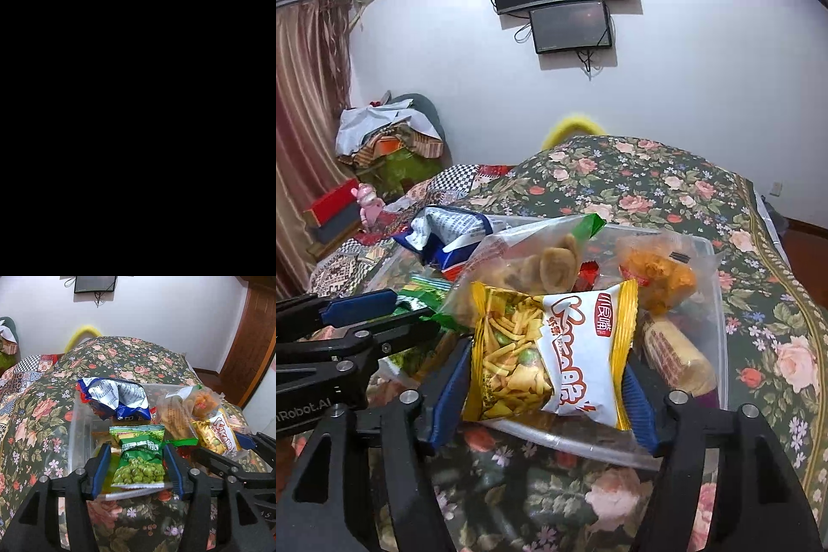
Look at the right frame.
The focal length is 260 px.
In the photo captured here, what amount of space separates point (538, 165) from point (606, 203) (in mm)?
183

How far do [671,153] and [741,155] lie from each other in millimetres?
1030

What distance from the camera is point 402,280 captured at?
0.930 feet

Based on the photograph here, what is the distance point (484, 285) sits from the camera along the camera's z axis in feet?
0.384

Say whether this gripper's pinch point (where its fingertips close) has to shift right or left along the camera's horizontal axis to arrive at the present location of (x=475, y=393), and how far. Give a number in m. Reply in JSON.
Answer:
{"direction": "left", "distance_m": 0.028}

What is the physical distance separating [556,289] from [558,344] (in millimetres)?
38

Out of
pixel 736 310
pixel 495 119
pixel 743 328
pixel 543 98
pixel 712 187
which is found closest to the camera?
pixel 743 328

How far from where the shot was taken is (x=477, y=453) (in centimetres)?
15.1

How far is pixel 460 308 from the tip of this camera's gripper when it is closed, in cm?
4.9

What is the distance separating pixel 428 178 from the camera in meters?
1.471

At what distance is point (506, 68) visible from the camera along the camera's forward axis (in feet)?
3.703

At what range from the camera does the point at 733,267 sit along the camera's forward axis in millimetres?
306

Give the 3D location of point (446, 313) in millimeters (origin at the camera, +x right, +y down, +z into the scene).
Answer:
(-54, 19, 128)

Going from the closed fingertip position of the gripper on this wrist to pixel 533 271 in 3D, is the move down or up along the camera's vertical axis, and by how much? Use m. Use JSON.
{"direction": "up", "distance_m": 0.041}

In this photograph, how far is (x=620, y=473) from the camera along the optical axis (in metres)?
0.134

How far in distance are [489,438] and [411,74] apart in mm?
2037

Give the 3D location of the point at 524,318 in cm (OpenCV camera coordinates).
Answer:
(-1.2, 1.9, 11.4)

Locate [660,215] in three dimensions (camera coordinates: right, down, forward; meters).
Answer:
(0.190, -0.105, 0.424)

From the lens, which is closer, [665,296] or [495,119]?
[665,296]

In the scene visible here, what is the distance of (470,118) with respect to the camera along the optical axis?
139.2 centimetres

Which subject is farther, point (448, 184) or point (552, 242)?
point (448, 184)

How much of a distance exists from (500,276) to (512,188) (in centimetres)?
39.9

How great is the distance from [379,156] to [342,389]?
5.339 ft

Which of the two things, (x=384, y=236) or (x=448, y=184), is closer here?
(x=384, y=236)

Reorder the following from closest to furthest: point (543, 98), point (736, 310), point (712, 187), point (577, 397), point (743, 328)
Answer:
point (577, 397), point (743, 328), point (736, 310), point (712, 187), point (543, 98)

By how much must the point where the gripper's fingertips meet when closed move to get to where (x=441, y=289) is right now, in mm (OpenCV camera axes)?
(-67, -31, 29)

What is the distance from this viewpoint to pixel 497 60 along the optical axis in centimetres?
110.1
